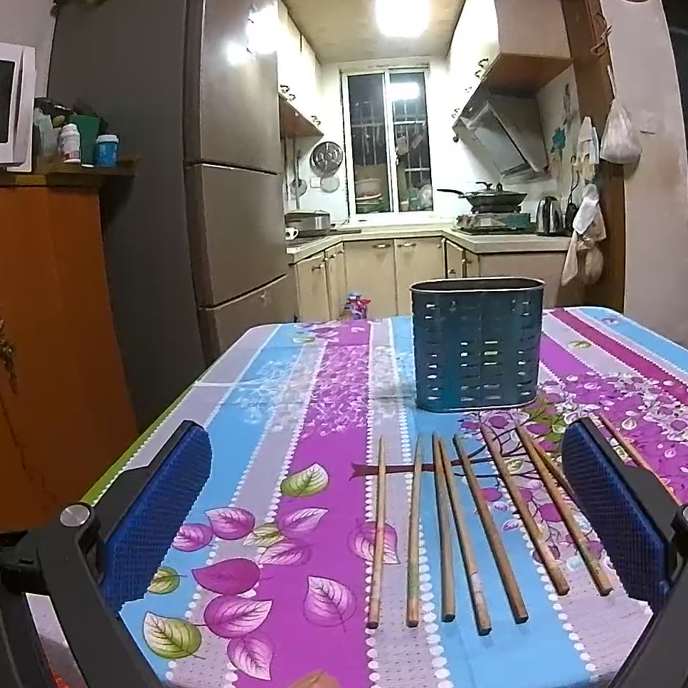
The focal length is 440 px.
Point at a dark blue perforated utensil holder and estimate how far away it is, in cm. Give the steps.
Pixel: (474, 328)
Edge pixels: (415, 347), (539, 340)
Size in pixels = sqrt((539 - 415)^2 + (347 - 340)^2) = 124 px
True size ≈ 14.1 cm
Distance from the camera = focal length * true size / size in pixels = 440 * 14.1 / 124 = 50.0 cm
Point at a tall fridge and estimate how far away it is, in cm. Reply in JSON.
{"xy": [154, 52], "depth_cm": 89.2}
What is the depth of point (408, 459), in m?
0.394
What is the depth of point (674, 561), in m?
0.056
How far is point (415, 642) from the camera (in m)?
0.192
